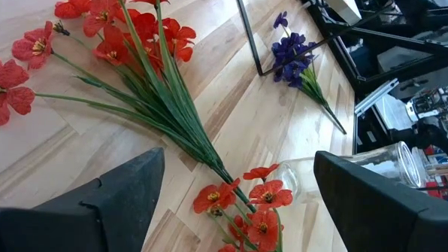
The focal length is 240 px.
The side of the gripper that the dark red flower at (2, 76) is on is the left.
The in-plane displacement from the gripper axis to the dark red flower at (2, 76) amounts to 5.3in left and 1.2in up.
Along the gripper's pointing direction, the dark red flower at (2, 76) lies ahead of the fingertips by 1.6in.
